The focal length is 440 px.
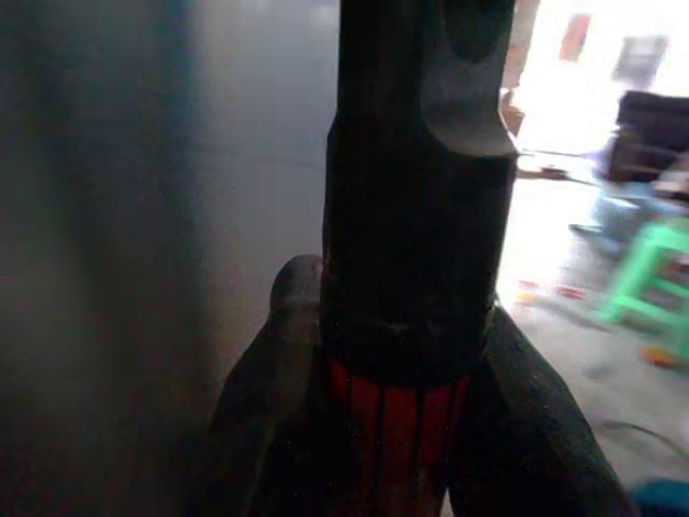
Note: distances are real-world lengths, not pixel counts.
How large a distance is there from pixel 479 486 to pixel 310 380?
2.8cm

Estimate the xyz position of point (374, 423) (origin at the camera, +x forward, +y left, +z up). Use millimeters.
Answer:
(63, -4, -24)

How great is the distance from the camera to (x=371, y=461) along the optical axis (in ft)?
0.215

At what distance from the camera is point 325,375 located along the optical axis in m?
0.063

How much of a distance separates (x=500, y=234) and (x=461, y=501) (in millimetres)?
39

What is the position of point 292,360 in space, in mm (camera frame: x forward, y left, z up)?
(61, 8, -14)

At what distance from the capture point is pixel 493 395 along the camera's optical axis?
6.0 cm

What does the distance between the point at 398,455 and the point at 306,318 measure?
0.079 ft

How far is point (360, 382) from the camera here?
61 mm

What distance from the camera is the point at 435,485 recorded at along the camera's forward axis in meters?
0.068

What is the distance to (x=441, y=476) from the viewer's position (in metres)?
0.068

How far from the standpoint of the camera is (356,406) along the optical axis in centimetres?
6.3

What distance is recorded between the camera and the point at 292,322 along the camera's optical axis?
67mm

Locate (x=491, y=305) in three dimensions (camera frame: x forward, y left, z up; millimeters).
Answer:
(61, -20, -7)

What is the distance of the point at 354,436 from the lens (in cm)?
6.5

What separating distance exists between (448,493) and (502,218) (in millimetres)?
45
